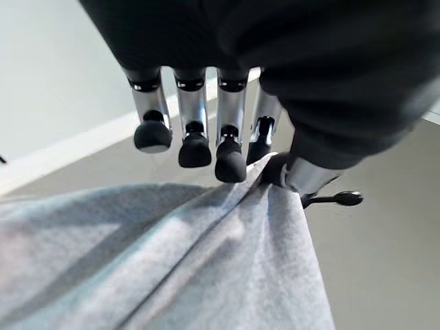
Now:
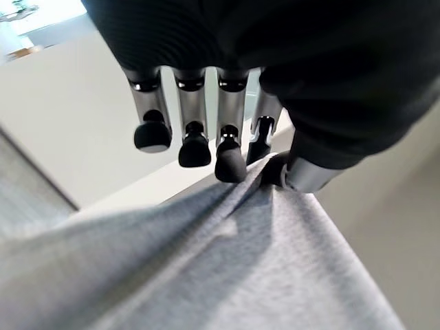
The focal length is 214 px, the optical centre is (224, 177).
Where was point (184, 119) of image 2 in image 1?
on the gripper
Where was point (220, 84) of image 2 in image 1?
on the gripper
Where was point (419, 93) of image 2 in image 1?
on the gripper
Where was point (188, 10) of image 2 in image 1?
on the gripper
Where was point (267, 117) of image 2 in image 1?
on the gripper
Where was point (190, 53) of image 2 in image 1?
on the gripper
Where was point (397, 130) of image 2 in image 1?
on the gripper
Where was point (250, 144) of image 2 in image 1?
on the gripper
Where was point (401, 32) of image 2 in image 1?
on the gripper
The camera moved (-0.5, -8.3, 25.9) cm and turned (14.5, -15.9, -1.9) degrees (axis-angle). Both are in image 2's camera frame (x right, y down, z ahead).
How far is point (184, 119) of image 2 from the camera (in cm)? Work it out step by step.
In image 1: it moves with the camera, so can't triangulate
Depth ≈ 13.2 cm
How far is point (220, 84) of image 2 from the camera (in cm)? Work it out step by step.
In image 1: it moves with the camera, so can't triangulate
Depth ≈ 11.3 cm
